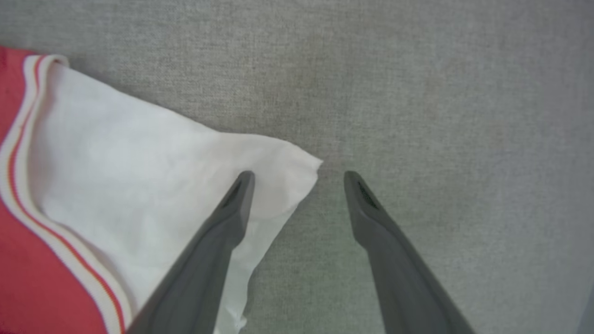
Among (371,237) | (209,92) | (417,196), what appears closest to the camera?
(371,237)

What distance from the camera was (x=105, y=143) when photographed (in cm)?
9.4

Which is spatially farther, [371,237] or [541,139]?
[541,139]

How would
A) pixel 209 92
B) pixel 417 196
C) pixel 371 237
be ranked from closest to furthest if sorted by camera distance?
pixel 371 237 < pixel 209 92 < pixel 417 196

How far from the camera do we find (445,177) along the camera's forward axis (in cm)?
12.7

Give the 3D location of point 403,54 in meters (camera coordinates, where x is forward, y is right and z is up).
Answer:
(0.116, 0.056, 0.057)

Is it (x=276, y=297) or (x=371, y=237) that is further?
(x=276, y=297)

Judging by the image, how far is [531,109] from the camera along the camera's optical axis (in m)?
0.132

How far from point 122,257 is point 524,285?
250 millimetres

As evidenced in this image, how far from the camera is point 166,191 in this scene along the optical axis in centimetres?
10.2

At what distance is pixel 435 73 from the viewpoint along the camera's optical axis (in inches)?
4.71

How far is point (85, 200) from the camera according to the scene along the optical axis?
97 mm

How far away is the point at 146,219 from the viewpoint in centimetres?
10.2

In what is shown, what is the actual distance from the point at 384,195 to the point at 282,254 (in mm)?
63

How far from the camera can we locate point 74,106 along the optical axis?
0.090 m

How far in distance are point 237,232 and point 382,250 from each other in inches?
2.00

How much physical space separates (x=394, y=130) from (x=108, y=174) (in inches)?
5.42

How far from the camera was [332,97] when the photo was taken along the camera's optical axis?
11.3 centimetres

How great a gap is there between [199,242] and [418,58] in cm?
13.3

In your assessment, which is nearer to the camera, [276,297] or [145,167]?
[145,167]

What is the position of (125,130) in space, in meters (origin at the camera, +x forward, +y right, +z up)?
(0.095, -0.073, 0.015)

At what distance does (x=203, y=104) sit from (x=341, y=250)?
10.3cm

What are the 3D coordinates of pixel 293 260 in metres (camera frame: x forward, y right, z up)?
(0.120, -0.001, -0.052)
